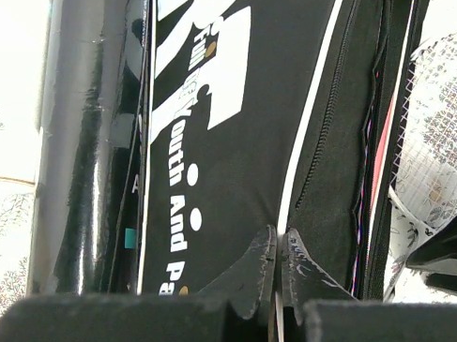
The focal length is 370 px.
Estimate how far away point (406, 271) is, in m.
0.319
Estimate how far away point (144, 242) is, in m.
0.231
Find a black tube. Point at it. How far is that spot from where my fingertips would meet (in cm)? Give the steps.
Where the fingertips would meet: at (278, 237), depth ≈ 14.9 cm
Black tube: at (97, 48), depth ≈ 25.0 cm
Ahead = object depth - fingertip depth = 25.0 - 14.9 = 10.1 cm
Right of the fingertips ≈ -12.6 cm
Down from the fingertips ≈ -11.7 cm
Distance = sqrt(ahead^2 + right^2 + down^2) = sqrt(10.1^2 + (-12.6)^2 + (-11.7)^2) = 19.9 cm
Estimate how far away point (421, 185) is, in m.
0.338
